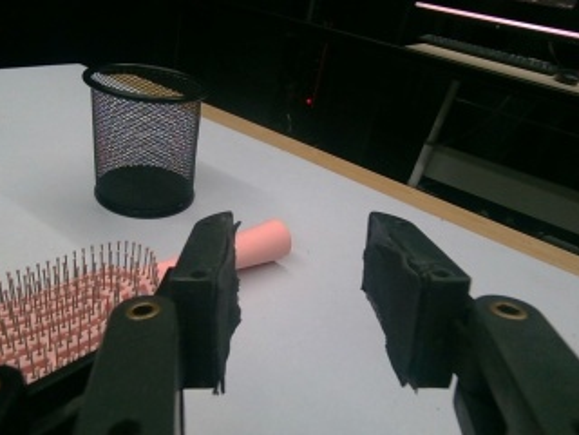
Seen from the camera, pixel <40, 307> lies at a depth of 20.3 centimeters.
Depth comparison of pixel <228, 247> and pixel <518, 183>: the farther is pixel <518, 183>.
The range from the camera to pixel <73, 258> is 25.1 centimeters.
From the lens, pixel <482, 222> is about 47.4 centimeters away.
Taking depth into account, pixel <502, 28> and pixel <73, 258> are 157.9 centimeters apart.
